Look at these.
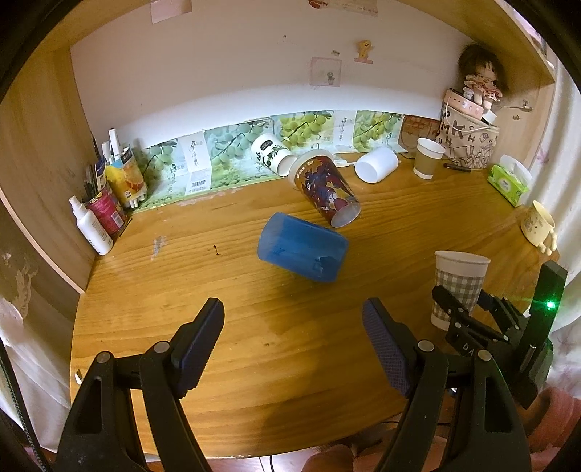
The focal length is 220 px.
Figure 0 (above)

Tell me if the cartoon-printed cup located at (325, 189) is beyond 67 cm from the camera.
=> Nope
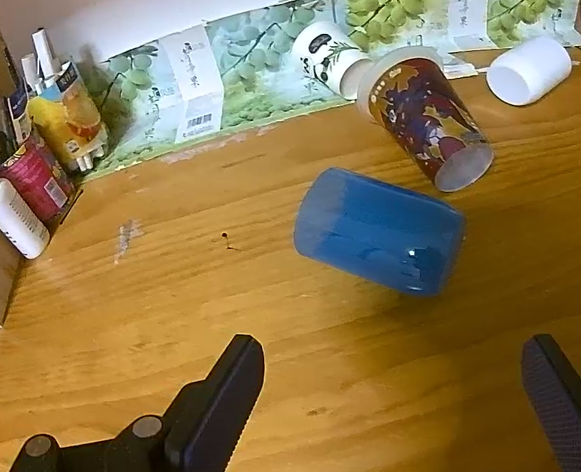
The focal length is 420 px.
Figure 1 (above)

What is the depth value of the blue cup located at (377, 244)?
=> 25.1 cm
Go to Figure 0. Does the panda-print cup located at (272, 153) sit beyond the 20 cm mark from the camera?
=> Yep
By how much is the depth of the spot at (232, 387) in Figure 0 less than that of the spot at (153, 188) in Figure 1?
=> 22.8 cm
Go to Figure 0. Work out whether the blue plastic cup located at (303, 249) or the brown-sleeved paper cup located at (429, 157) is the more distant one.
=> The brown-sleeved paper cup
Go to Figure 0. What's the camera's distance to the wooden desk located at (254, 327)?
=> 25.0 cm
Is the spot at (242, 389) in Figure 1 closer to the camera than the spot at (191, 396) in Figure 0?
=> Yep
